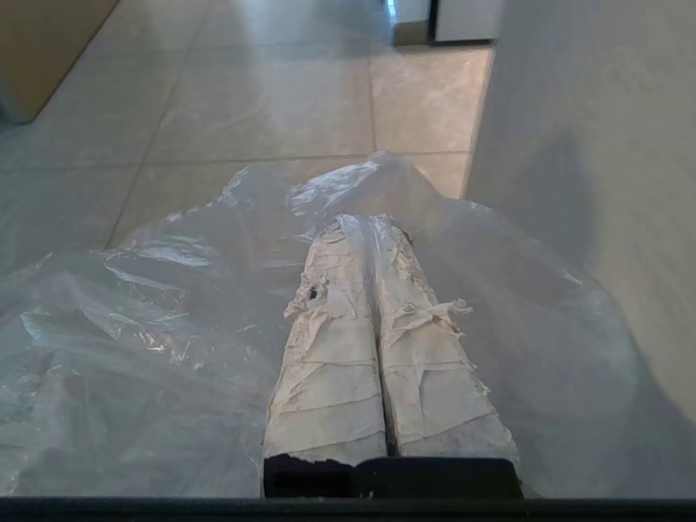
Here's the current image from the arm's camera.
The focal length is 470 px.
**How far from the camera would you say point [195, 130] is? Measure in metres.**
1.30 m

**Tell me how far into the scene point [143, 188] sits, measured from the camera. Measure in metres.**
1.15 m

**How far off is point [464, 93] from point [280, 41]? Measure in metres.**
0.68 m

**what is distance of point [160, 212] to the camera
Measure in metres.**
1.09 m

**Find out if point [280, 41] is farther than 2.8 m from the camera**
No

